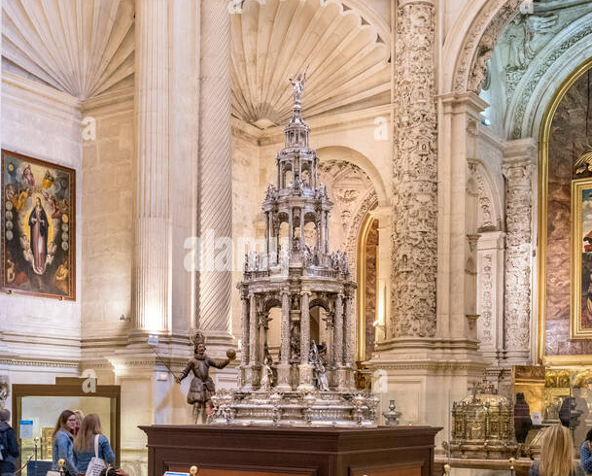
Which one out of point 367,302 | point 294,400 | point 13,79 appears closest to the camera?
point 294,400

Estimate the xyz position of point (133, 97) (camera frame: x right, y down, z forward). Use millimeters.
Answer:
(-3144, -2705, 18838)

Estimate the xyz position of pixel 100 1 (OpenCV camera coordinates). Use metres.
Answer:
(-3.71, -4.47, 18.52)

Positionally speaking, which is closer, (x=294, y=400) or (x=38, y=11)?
(x=294, y=400)

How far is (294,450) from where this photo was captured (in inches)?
328

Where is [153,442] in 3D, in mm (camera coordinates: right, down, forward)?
(-1378, 1974, 9215)

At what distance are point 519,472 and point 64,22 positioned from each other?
1185cm

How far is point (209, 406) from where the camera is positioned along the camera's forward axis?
1422cm

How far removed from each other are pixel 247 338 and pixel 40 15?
10304mm

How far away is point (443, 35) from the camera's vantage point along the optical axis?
19462mm

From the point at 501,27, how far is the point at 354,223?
6.52m

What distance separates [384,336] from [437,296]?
12.0 feet

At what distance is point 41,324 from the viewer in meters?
18.0

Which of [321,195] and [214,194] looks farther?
[214,194]

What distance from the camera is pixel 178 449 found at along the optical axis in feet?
29.5

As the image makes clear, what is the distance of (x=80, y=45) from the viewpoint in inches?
746

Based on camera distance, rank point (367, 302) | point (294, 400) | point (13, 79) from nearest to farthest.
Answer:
point (294, 400) < point (13, 79) < point (367, 302)

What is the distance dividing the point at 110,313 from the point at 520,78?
40.9 feet

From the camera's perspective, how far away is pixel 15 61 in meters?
18.3

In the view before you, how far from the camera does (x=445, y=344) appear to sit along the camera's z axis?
18555 mm

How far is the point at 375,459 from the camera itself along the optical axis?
8645 mm

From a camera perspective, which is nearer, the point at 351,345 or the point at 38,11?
the point at 351,345

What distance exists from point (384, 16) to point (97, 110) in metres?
6.07
